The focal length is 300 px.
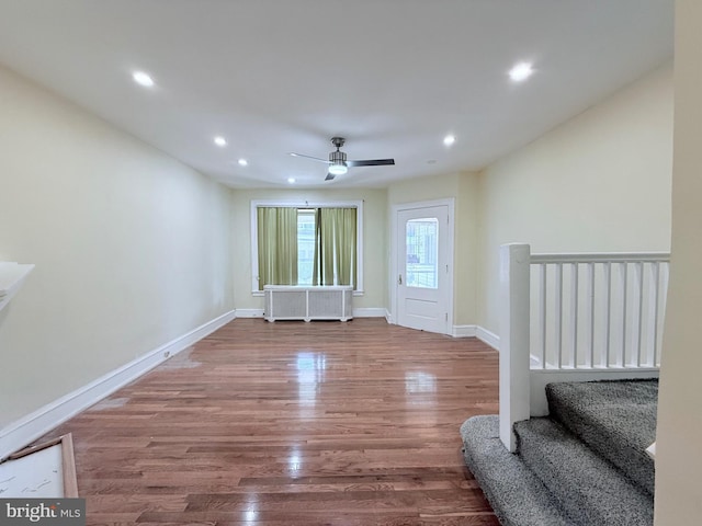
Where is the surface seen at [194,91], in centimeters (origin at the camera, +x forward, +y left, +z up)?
(227, 118, 130)

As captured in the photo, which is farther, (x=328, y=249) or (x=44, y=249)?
(x=328, y=249)

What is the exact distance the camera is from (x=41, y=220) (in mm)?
2244

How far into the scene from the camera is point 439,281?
4848 millimetres

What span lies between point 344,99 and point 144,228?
2615 millimetres

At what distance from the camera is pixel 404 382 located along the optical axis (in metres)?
3.05

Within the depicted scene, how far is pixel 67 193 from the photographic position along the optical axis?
2.45 meters

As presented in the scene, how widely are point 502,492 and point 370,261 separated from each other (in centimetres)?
470

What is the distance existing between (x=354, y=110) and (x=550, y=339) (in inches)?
118

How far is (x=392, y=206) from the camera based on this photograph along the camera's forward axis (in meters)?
5.45

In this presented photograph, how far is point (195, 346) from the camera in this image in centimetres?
425

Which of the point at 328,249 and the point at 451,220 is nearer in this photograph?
the point at 451,220

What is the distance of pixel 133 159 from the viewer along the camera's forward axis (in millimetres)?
3186

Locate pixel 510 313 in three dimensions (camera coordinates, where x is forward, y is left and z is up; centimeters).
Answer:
(170, -90, -29)

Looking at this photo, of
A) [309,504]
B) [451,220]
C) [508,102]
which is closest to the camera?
[309,504]

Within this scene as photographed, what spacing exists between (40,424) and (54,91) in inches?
97.9

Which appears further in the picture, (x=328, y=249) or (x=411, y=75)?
(x=328, y=249)

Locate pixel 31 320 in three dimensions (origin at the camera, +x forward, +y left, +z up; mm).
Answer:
(2160, 2298, -414)

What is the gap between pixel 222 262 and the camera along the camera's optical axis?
17.9 ft

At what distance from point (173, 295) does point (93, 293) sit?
121cm

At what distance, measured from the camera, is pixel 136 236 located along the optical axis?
323cm

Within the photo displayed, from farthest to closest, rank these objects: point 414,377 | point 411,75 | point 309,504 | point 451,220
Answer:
point 451,220, point 414,377, point 411,75, point 309,504

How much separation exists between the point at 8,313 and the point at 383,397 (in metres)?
2.84
